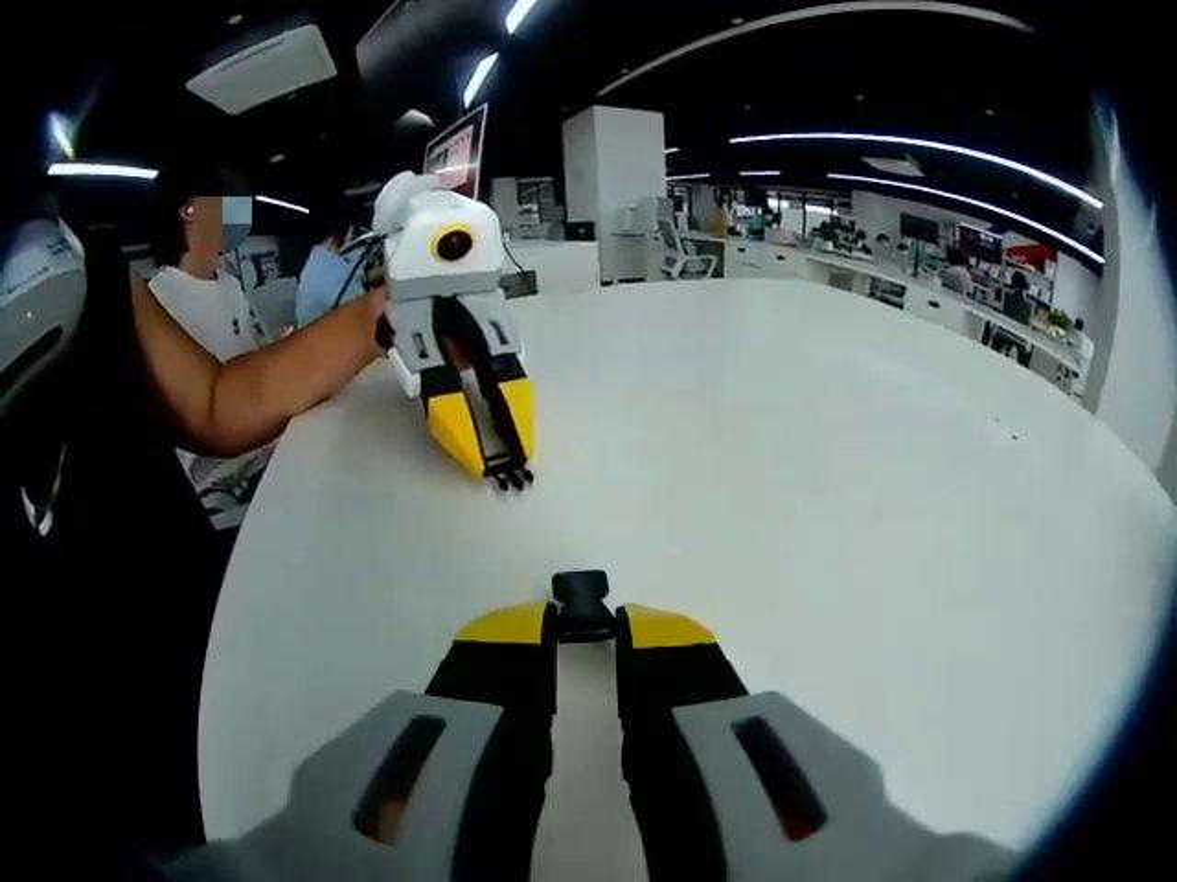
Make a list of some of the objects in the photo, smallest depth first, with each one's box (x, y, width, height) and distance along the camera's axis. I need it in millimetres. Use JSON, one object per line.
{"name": "computer monitor", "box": [423, 105, 64, 93], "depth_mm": 669}
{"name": "office chair", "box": [658, 220, 59, 61], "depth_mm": 3088}
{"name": "white pillar", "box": [563, 107, 103, 176], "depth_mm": 3869}

